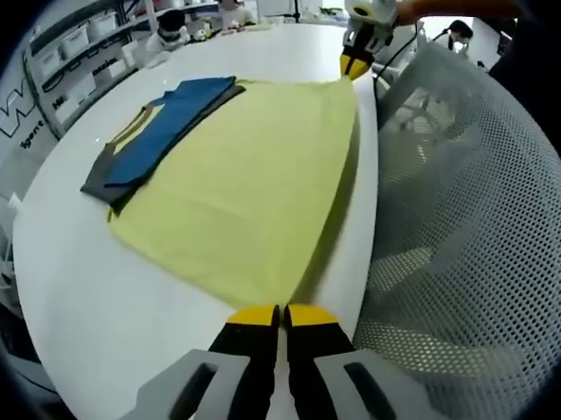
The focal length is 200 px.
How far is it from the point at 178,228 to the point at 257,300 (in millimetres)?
103

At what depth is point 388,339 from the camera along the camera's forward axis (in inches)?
4.13

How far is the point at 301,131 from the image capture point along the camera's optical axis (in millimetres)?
242

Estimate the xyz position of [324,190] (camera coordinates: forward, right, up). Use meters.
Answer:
(0.185, 0.041, 0.018)

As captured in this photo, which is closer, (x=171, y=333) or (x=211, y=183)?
(x=171, y=333)

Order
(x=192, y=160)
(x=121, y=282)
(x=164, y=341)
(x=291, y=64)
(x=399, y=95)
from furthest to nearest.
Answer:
(x=291, y=64) > (x=399, y=95) > (x=192, y=160) > (x=121, y=282) > (x=164, y=341)

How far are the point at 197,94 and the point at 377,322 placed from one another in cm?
44.3

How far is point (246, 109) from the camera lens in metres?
0.281

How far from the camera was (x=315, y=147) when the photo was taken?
224mm

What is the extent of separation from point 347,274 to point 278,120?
21.4cm

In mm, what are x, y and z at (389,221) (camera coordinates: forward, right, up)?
(168, 101, -11)

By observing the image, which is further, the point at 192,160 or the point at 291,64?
the point at 291,64

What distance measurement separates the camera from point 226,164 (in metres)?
0.217

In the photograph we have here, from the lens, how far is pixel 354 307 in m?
0.134

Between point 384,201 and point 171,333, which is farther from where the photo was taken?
point 384,201

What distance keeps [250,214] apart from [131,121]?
38.4 cm

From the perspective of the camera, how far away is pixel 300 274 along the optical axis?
0.465 ft

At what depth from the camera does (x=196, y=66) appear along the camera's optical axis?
1.574ft

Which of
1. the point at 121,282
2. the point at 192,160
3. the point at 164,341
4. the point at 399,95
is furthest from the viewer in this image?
the point at 399,95

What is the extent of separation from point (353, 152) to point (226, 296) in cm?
20.4

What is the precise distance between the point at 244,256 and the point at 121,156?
273 mm

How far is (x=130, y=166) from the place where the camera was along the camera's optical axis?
0.722ft

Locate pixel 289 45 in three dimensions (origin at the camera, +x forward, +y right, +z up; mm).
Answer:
(551, 29, 598)
